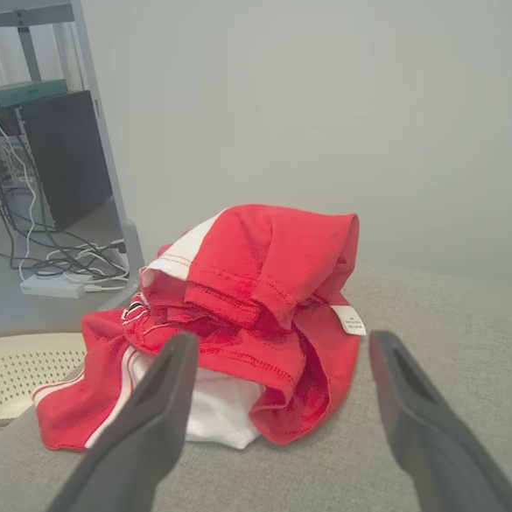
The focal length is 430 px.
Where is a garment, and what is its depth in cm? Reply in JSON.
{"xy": [241, 284], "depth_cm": 28.9}
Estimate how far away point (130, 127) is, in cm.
89.0
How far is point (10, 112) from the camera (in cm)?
137.3
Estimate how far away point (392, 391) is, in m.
0.087
